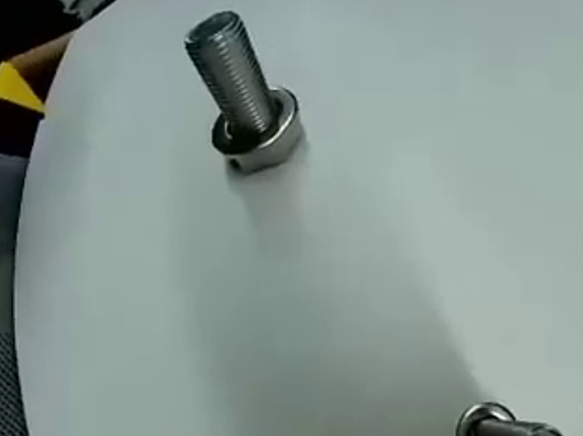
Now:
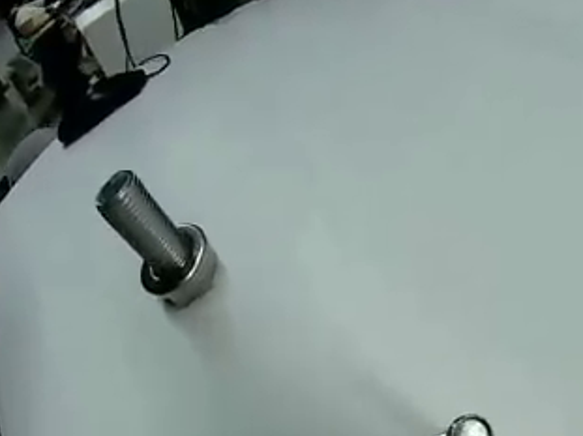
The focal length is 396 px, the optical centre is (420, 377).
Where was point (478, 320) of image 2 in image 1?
[563, 299]
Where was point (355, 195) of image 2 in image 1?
[475, 117]
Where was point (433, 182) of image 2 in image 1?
[562, 136]
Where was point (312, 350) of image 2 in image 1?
[378, 265]
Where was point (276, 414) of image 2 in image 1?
[318, 321]
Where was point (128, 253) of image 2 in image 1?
[206, 101]
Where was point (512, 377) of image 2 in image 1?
[575, 371]
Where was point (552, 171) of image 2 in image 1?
out of view
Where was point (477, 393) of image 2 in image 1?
[535, 374]
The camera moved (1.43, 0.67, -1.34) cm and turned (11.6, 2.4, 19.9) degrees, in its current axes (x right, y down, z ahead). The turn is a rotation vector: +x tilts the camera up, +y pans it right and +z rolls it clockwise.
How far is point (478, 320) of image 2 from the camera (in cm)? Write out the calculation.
In image 1: (563, 299)
Lens distortion: too large to triangulate
Depth ≈ 14.9 cm
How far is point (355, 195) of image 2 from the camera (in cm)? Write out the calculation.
In image 1: (475, 117)
Lens distortion: too large to triangulate
Depth ≈ 17.0 cm
